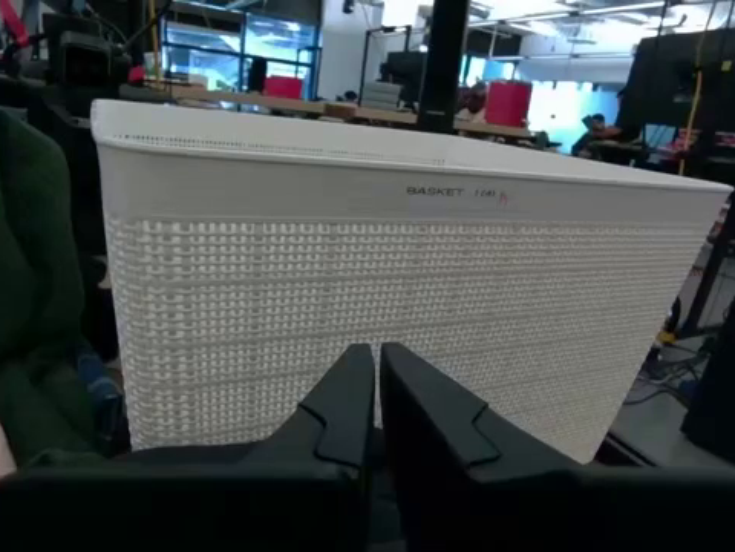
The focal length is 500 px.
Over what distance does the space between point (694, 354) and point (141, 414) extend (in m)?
2.822

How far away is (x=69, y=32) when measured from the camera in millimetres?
493

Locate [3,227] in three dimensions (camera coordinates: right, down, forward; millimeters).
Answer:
(-204, -27, 260)

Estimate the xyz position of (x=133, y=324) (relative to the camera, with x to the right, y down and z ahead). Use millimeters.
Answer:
(-85, 18, 174)

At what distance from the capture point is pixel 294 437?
0.065 meters

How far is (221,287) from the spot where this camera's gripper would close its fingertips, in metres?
0.095

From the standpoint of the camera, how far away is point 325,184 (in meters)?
0.186

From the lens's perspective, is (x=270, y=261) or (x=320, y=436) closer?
(x=320, y=436)

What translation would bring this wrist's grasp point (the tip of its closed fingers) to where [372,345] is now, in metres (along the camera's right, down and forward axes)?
(0.001, 0.013, 0.120)

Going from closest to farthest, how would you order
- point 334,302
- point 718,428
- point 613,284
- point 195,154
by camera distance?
point 195,154 → point 334,302 → point 613,284 → point 718,428

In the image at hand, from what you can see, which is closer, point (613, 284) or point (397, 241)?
point (397, 241)

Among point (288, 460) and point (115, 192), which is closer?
point (288, 460)

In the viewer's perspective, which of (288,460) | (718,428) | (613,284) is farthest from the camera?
(718,428)

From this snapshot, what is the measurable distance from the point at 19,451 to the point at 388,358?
0.249 metres

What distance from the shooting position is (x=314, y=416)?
71 mm

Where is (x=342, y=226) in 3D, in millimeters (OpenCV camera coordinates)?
(-10, -20, 197)

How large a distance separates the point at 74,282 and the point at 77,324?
28 mm

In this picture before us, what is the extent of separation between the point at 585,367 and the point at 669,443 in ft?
6.160

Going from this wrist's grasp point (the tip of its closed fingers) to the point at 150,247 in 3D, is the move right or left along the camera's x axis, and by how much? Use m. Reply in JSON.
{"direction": "left", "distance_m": 0.075}

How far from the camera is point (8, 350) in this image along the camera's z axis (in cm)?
25.4

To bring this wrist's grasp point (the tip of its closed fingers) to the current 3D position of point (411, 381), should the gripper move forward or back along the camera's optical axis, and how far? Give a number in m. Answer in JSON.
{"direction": "back", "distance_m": 0.023}

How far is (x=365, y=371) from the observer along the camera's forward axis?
90 mm

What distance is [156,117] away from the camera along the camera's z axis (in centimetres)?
38.6

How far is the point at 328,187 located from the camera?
187 mm

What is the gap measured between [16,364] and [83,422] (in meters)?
0.049

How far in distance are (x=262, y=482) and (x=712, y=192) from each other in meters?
0.324

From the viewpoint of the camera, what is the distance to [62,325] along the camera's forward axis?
287 millimetres
